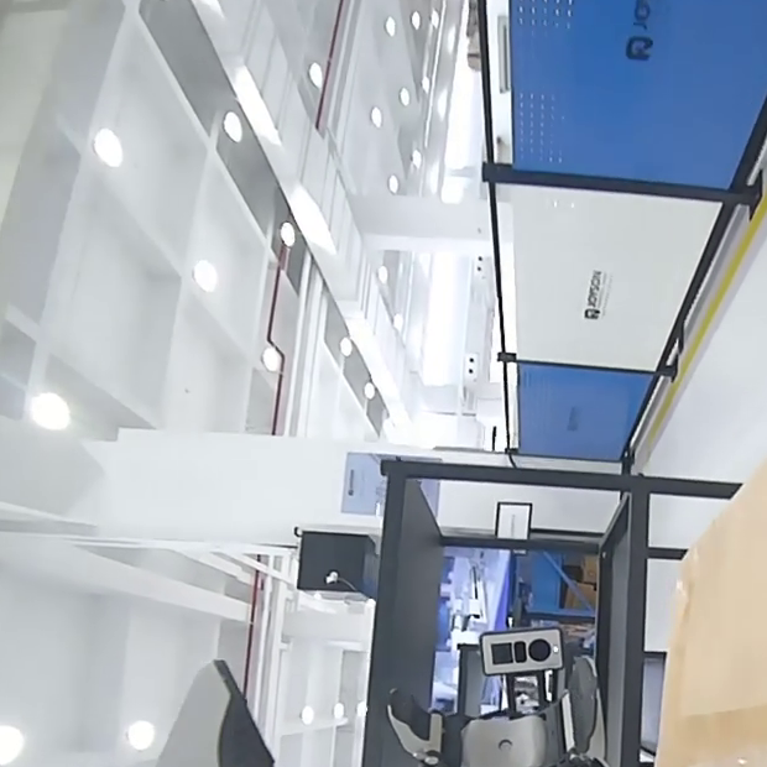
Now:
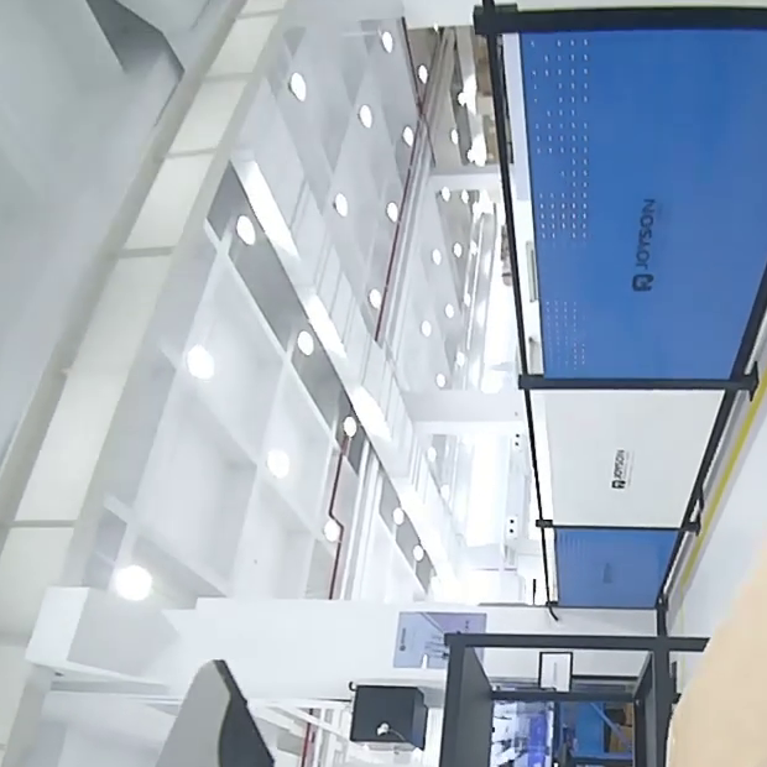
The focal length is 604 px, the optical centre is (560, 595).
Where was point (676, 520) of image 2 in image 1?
[651, 362]
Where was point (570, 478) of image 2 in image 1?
[538, 302]
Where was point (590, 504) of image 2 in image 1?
[559, 335]
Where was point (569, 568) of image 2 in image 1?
[532, 411]
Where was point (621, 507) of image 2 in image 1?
[593, 342]
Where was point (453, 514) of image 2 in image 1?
[407, 347]
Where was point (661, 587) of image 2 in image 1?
[628, 438]
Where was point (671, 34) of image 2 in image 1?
out of view
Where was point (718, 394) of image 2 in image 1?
[713, 207]
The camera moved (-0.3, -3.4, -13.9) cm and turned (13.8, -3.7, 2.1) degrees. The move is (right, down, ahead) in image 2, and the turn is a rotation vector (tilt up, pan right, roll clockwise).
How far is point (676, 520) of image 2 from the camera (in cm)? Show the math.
Match in image 1: (651, 362)
Lens distortion: small
With the camera's turn undone = (651, 362) rotated by (-13.8, 3.7, -2.1) degrees = (679, 512)
Disparity in y = 512 - 520 = -8 px, too small to triangulate
Depth: about 322.7 cm
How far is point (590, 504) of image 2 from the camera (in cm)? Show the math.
Match in image 1: (559, 335)
Lens distortion: small
With the camera's turn undone = (559, 335) rotated by (-13.8, 3.7, -2.1) degrees = (591, 493)
Disparity in y = 493 - 504 = -11 px
Pixels from centre = 493 - 595 = -102 px
Depth = (focal length * move down - pixels from centre * move ahead) / disparity = (604 * (-3.4) - (-102) * (-13.9)) / (-11) = (-2053.6 - 1417.8) / (-11) = -3471.4 / (-11) = 315.6 cm
